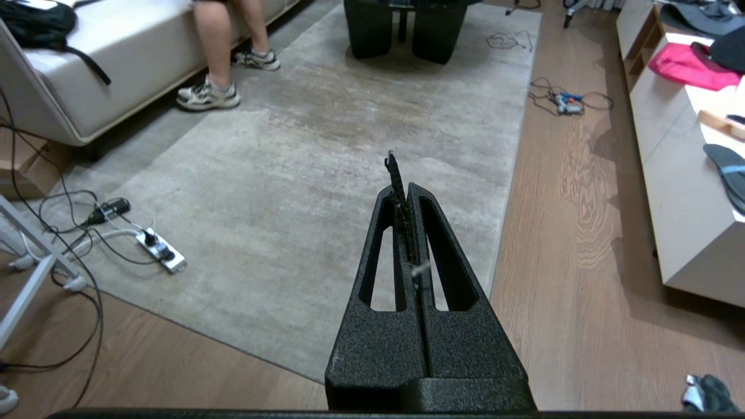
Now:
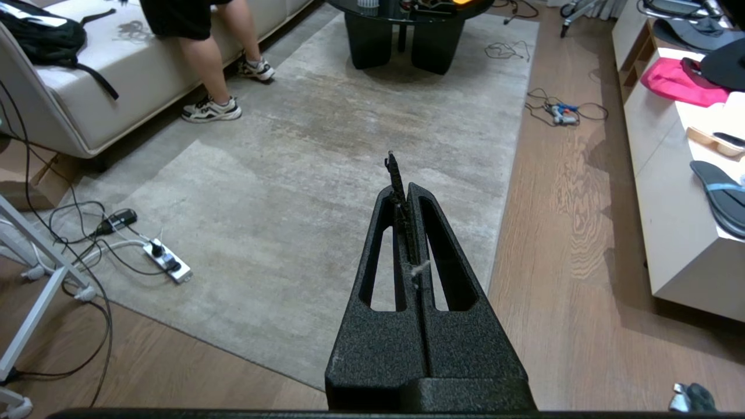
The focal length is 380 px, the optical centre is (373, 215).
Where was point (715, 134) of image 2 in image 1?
[728, 116]
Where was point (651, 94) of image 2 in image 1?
[659, 79]
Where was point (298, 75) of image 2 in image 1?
[297, 65]
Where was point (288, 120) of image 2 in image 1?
[286, 110]
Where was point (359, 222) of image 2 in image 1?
[358, 211]
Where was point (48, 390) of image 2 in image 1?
[35, 382]
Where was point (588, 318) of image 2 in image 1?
[596, 308]
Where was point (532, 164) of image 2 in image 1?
[536, 154]
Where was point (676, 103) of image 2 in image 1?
[686, 87]
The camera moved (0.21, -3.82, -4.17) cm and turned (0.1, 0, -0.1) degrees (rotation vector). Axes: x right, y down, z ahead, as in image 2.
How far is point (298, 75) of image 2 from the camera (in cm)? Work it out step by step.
In image 1: (297, 65)
Lens distortion: small
Without the rotation = (297, 65) rotated by (-0.1, 0, 0.1) degrees = (297, 66)
Disparity in y = 66 - 75 = -9 px, too small to triangulate
Depth by eye ~ 216.3 cm
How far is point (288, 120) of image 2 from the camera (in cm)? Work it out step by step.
In image 1: (286, 110)
Lens distortion: small
Without the rotation = (286, 110) rotated by (-0.1, 0, 0.1) degrees = (286, 111)
Disparity in y = 111 - 120 = -9 px, too small to triangulate
Depth by eye ~ 187.2 cm
